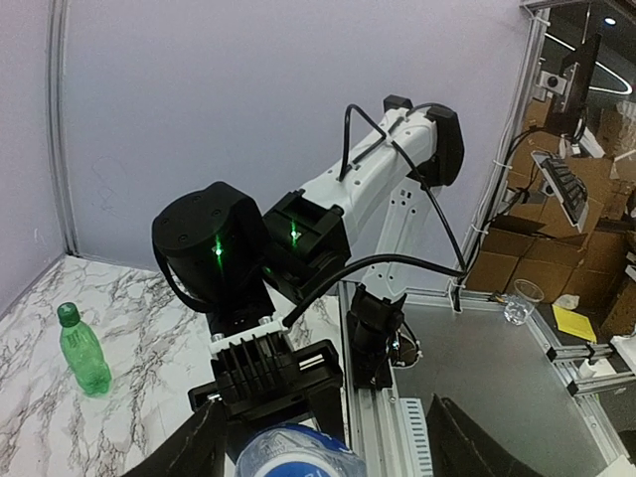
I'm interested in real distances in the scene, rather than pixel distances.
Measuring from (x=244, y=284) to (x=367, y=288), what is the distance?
31.7 cm

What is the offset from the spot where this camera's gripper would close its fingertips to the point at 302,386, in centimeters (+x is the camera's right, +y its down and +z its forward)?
(-1.3, 2.6, 8.5)

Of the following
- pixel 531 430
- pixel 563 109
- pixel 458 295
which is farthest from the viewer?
pixel 458 295

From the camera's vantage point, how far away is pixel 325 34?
54.1 centimetres

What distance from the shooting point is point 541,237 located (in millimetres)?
2007

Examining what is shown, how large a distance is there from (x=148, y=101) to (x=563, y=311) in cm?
297.2

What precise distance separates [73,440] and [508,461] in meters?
0.53

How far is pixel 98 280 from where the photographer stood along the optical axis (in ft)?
2.09

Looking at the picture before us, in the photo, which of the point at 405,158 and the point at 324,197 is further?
the point at 405,158

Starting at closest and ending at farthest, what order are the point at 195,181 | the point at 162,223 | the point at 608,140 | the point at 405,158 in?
the point at 162,223 < the point at 405,158 < the point at 195,181 < the point at 608,140

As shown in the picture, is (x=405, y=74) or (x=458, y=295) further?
(x=458, y=295)

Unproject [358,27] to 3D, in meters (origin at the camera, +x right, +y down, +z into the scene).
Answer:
(0.063, -0.405, 0.533)

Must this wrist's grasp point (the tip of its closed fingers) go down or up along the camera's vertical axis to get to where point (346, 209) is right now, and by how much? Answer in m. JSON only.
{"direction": "up", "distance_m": 0.084}

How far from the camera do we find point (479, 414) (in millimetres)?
498

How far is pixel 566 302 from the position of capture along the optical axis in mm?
2267

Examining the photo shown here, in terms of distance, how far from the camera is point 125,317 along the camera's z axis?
0.56 m

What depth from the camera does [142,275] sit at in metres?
0.69

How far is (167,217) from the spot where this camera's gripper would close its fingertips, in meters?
0.17

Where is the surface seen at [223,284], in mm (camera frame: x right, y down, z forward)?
(-68, 27, 217)

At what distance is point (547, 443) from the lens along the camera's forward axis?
43.7 cm

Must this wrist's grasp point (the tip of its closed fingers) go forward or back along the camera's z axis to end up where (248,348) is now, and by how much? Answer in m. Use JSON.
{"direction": "forward", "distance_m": 0.054}

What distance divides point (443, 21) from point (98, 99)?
2.421 feet

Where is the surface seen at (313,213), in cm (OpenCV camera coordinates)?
(-0.9, -2.8, 29.1)

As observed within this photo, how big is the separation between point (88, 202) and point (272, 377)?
806 mm

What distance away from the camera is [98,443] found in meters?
0.34

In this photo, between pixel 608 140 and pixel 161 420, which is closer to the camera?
pixel 161 420

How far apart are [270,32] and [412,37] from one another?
0.881ft
